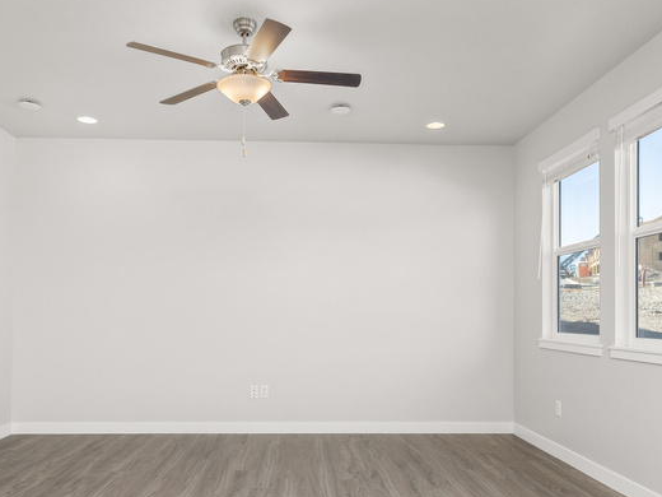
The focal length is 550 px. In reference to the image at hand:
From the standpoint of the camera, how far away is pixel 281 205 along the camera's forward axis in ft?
17.4

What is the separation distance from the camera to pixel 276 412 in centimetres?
503

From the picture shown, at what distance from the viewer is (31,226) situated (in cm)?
519

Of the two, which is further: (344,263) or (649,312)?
(344,263)

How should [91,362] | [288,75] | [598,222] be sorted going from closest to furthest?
[288,75] → [598,222] → [91,362]

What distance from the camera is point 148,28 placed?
3.26 metres

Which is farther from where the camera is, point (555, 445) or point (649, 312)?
point (555, 445)

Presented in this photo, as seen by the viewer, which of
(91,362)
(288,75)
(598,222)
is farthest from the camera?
(91,362)

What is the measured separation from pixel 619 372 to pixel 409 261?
2250 millimetres

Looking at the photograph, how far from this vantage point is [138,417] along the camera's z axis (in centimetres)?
500

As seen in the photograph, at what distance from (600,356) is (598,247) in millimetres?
776

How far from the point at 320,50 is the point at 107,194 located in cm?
279

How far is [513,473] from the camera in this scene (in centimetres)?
369

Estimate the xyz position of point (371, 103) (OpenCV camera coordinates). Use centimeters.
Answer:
(32, -108, 438)

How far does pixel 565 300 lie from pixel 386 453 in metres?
1.95

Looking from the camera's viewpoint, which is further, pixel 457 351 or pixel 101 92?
pixel 457 351

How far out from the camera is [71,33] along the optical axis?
335 cm

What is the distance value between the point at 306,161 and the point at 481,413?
2934 mm

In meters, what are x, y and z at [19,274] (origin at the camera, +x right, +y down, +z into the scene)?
(-2.89, 0.27, 5.14)

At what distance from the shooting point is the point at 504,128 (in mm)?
4948

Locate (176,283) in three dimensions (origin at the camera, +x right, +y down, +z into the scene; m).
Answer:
(-1.45, 0.36, 5.19)

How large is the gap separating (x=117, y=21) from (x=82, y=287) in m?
2.78

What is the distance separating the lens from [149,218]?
17.2 feet
